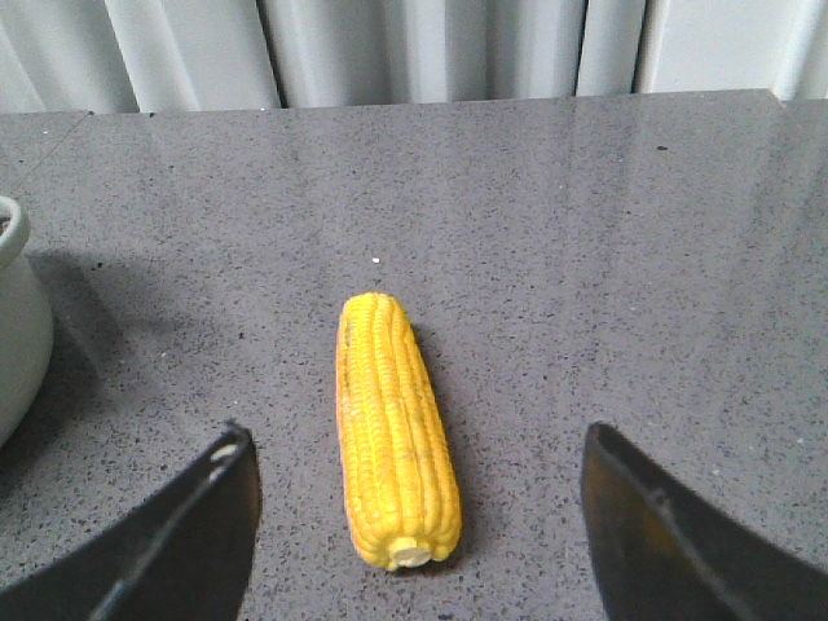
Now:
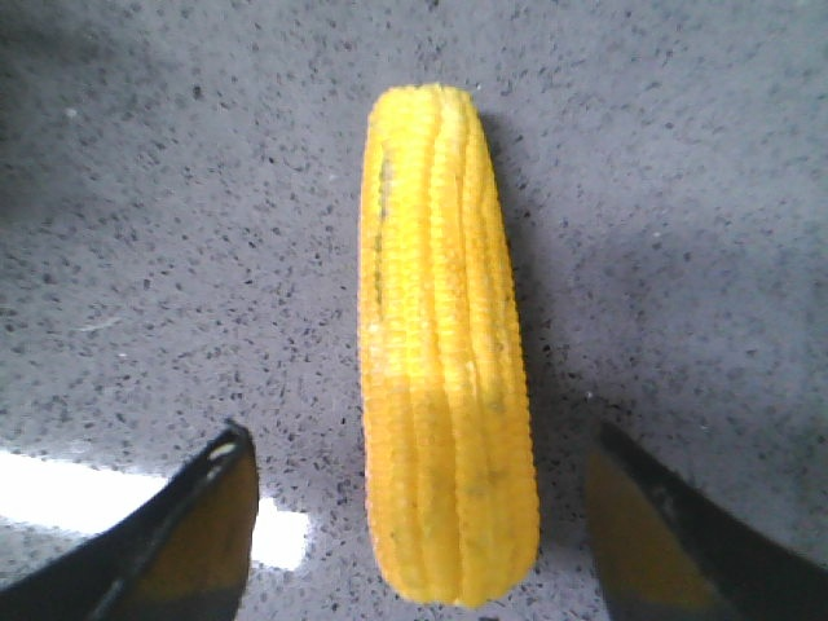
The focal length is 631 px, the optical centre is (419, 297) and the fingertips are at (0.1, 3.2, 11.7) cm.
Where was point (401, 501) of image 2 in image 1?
[364, 475]
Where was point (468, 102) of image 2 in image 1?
[394, 299]
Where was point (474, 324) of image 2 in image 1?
[402, 384]
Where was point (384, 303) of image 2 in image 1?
[350, 383]
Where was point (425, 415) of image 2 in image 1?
[375, 425]
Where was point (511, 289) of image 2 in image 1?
[428, 382]
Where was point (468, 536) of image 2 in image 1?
[406, 481]
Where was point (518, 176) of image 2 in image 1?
[434, 350]
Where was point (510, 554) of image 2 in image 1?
[436, 494]
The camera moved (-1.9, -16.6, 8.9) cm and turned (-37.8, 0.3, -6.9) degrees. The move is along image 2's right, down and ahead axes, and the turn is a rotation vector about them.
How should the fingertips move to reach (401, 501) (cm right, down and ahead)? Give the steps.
Same point in image 1: (364, 475)
Lens distortion: small
With the camera's turn undone = (364, 475) rotated by (37.8, -0.3, 6.9) degrees = (363, 34)
Shift in y = 34 - 501 = -467 px
Pixels from centre = 34 - 297 = -263 px
Depth = (focal length * move down - pixels from centre * move ahead) / shift = (631 * (-16.6) - (-263) * 8.9) / (-467) = (-10474.6 - (-2340.7)) / (-467) = -8133.9 / (-467) = 17.4 cm
Right of the camera = (x - centre x) * depth / focal length = (401 - 419) * 17.4 / 631 = -0.5 cm
Down from the camera = (y - centre y) * depth / focal length = (501 - 297) * 17.4 / 631 = 5.6 cm
Offset = (right, down, depth) - fingertips = (-0.5, 5.6, 17.4) - (0.1, 3.2, 11.7) = (-0.6, 2.4, 5.7) cm
Between the fingers? no
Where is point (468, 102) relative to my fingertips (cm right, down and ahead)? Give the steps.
Same point in image 1: (394, 299)
Lens distortion: small
With the camera's turn undone = (394, 299) rotated by (37.8, -0.3, 6.9) degrees = (414, -193)
Shift in y = -193 - 102 = -295 px
Pixels from centre = -193 - 297 = -490 px
Depth = (focal length * move down - pixels from centre * move ahead) / shift = (631 * (-16.6) - (-490) * 8.9) / (-295) = (-10474.6 - (-4361)) / (-295) = -6113.6 / (-295) = 20.7 cm
Right of the camera = (x - centre x) * depth / focal length = (468 - 419) * 20.7 / 631 = 1.6 cm
Down from the camera = (y - centre y) * depth / focal length = (102 - 297) * 20.7 / 631 = -6.4 cm
Offset = (right, down, depth) - fingertips = (1.6, -6.4, 20.7) - (0.1, 3.2, 11.7) = (1.5, -9.6, 9.0) cm
Between the fingers? no
